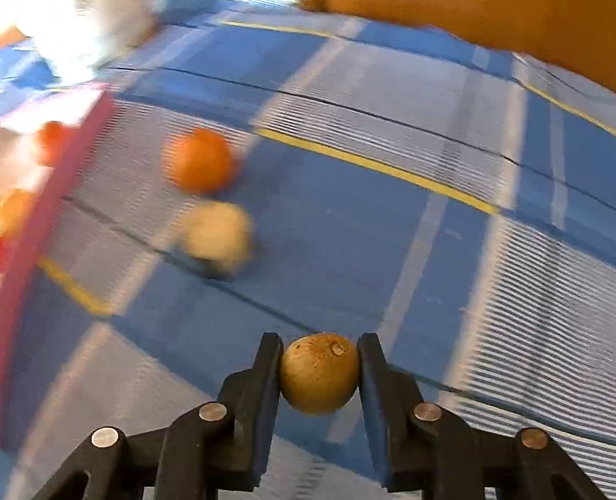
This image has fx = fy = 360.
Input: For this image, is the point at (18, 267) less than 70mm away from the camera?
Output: No
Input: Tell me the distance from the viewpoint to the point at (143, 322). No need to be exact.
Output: Around 18cm.
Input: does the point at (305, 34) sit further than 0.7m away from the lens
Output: No
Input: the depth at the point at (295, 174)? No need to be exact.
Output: It's about 22cm away.
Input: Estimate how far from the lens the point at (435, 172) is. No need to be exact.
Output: Its depth is about 21cm.
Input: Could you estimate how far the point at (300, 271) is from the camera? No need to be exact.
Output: Maybe 19cm.
